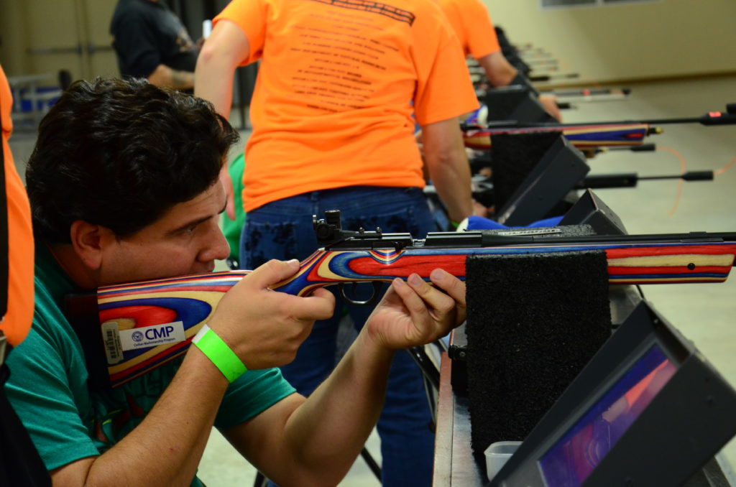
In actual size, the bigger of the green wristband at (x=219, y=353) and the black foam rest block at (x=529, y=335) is the black foam rest block.
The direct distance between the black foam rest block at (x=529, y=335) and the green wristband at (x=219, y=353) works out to 1 foot.
